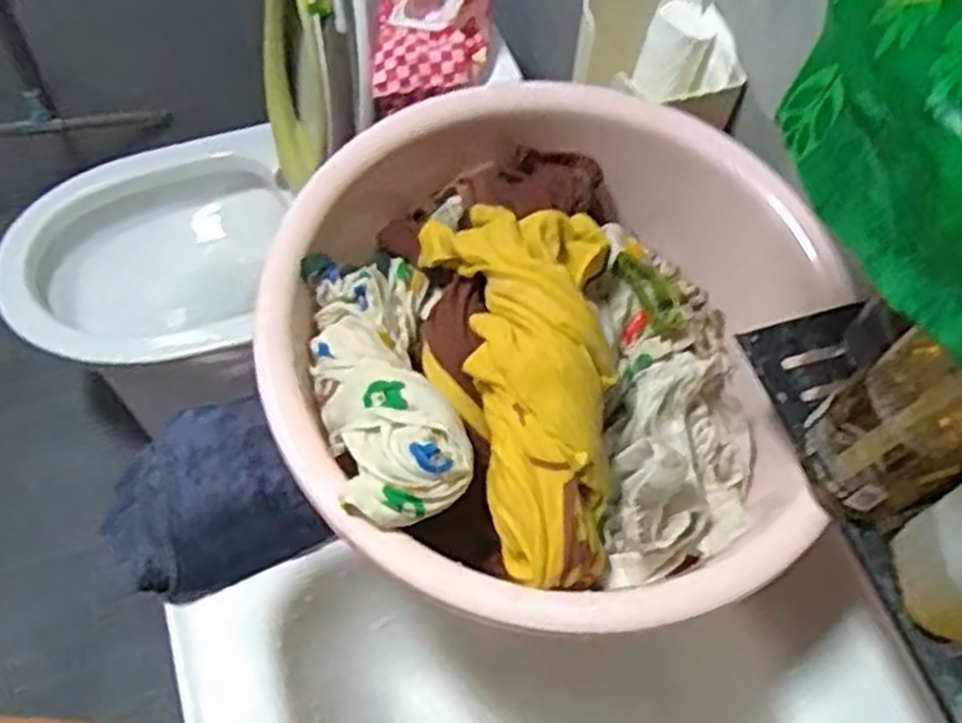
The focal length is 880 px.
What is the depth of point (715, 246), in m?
0.505
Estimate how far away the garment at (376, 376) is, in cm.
53.5
